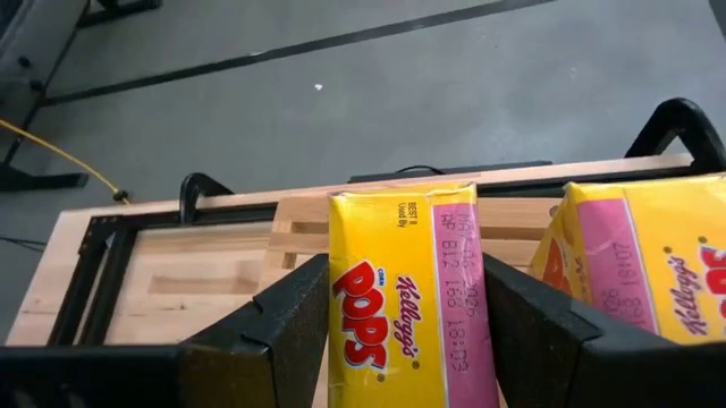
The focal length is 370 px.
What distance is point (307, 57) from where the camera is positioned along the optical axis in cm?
187.2

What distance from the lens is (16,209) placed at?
2.044 meters

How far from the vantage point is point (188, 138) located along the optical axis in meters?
1.879

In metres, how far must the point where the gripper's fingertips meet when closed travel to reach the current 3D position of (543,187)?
0.331

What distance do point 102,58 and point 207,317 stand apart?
282.1 cm

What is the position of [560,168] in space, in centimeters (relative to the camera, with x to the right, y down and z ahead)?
(20.4, -3.8, 39.0)

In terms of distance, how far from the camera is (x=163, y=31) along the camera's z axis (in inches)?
94.19

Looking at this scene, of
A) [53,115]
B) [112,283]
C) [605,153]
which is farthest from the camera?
[53,115]

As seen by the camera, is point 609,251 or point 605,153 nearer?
point 609,251

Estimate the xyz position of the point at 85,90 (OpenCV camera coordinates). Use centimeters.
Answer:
(-186.2, -74.5, 237.3)

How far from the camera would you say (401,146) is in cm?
147.9

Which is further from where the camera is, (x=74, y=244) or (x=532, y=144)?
(x=532, y=144)

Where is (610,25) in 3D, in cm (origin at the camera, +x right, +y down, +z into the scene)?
(95.1, -70.5, 143.1)

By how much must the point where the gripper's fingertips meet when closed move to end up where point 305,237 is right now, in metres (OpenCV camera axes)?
(-0.057, 0.006, 0.159)

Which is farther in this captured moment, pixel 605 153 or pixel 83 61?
pixel 83 61

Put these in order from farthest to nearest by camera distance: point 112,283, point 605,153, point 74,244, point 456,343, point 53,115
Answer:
point 53,115 → point 605,153 → point 74,244 → point 112,283 → point 456,343

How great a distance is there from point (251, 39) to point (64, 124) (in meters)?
1.332

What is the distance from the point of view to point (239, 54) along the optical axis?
6.731 feet

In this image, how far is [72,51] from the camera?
2.647 meters

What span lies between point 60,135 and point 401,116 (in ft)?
7.069

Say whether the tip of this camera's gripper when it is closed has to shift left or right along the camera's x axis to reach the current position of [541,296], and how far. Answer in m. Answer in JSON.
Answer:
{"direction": "right", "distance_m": 0.025}

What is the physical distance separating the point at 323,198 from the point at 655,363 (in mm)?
242

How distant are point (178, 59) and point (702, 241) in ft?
8.569

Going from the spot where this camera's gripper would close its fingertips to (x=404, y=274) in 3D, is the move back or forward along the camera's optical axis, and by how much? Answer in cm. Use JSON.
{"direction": "back", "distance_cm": 1.9}

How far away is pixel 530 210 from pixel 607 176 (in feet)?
0.674

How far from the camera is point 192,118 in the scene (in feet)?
6.346

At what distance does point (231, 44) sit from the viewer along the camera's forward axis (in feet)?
6.941
